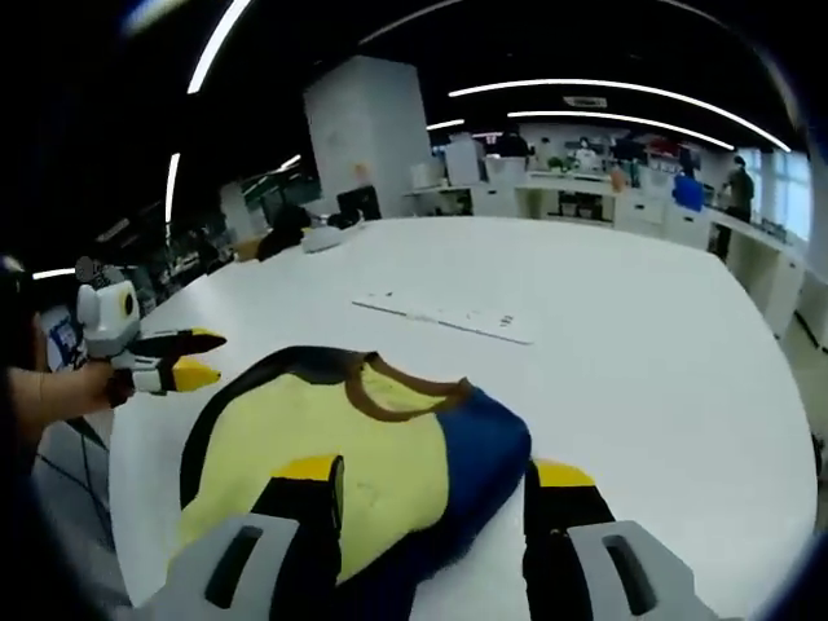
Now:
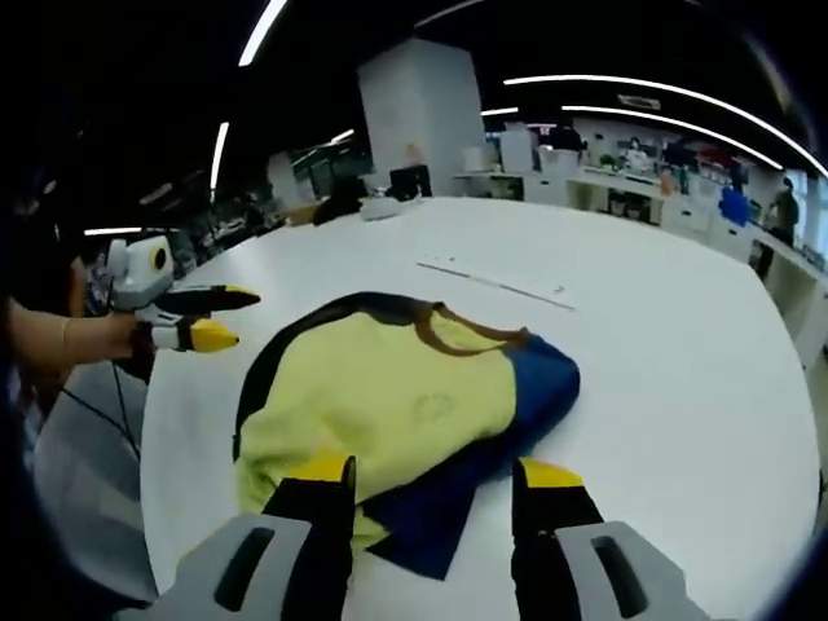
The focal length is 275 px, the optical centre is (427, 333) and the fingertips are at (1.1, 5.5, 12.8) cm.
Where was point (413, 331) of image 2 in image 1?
[343, 392]
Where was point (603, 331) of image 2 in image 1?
[559, 366]
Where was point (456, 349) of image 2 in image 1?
[388, 412]
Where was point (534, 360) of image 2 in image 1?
[478, 423]
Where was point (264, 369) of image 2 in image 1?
[198, 444]
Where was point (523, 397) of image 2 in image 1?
[458, 476]
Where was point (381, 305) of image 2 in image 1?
[309, 362]
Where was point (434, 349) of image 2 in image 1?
[364, 414]
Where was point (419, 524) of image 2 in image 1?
[366, 619]
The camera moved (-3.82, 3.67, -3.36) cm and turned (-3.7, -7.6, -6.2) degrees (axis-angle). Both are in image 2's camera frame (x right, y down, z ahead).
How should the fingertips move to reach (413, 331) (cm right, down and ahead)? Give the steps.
Match in image 1: (343, 392)
Lens distortion: too large to triangulate
Estimated depth ≈ 31.5 cm
Right of the camera = (x - centre x) * depth / focal length = (413 - 427) * 31.5 / 275 = -1.6 cm
Down from the camera = (y - centre y) * depth / focal length = (331 - 333) * 31.5 / 275 = -0.2 cm
Offset = (right, down, depth) - fingertips = (-1.6, -0.2, 31.5) - (1.1, 5.5, 12.8) = (-2.7, -5.7, 18.7) cm
Is that point where the fingertips would close? no
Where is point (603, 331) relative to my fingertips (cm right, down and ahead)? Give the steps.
Match in image 1: (559, 366)
Lens distortion: too large to triangulate
Estimated depth ≈ 27.1 cm
Right of the camera ≈ 20.2 cm
Down from the camera ≈ -0.2 cm
Offset = (right, down, depth) - fingertips = (20.2, -0.2, 27.1) - (1.1, 5.5, 12.8) = (19.1, -5.7, 14.3) cm
Is that point where the fingertips would close? no
